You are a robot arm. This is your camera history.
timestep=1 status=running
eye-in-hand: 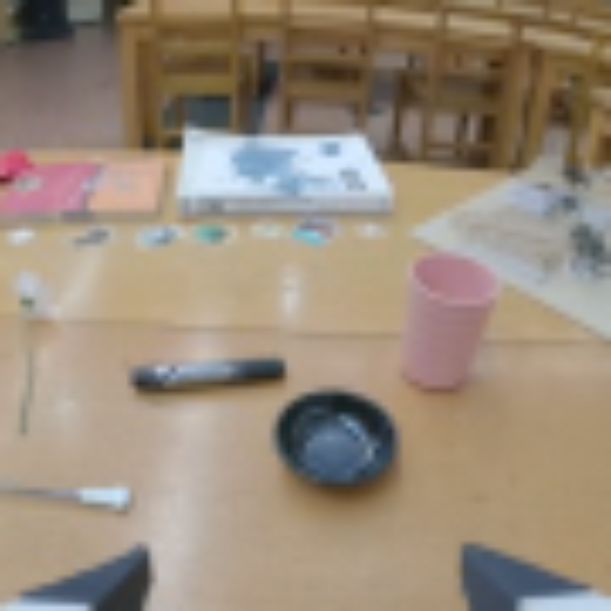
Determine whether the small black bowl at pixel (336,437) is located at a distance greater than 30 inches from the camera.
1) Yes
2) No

2

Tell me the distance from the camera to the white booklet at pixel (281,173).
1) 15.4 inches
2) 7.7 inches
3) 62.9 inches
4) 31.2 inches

4

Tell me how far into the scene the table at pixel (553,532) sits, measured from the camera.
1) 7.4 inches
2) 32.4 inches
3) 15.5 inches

3

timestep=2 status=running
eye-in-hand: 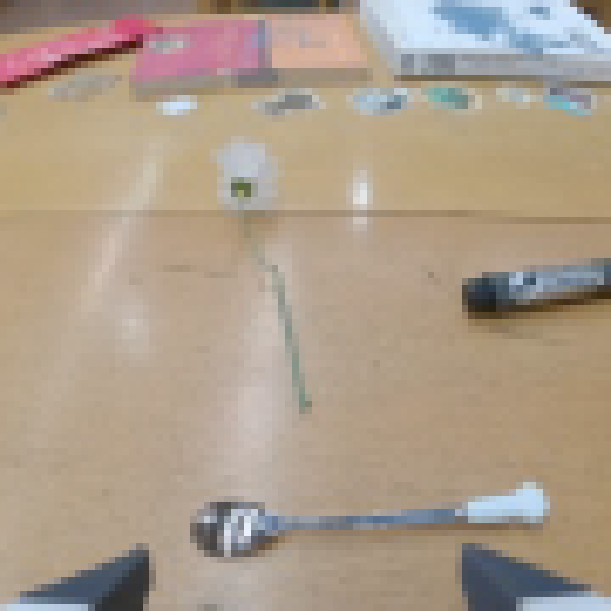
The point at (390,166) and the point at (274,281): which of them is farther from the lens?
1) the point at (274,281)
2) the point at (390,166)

2

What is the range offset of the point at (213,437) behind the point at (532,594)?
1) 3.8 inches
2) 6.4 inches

2

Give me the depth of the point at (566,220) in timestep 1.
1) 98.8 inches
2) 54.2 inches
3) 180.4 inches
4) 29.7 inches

4

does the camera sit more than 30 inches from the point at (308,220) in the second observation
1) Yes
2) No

2

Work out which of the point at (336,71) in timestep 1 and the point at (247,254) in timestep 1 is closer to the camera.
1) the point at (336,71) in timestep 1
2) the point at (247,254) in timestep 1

2

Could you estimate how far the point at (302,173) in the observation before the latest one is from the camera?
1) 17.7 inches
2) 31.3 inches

2

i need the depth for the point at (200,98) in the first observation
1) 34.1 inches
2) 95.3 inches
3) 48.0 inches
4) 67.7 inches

2

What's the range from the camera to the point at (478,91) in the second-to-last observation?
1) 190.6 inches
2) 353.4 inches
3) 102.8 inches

3

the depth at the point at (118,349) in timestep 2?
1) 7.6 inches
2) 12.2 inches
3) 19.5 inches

2

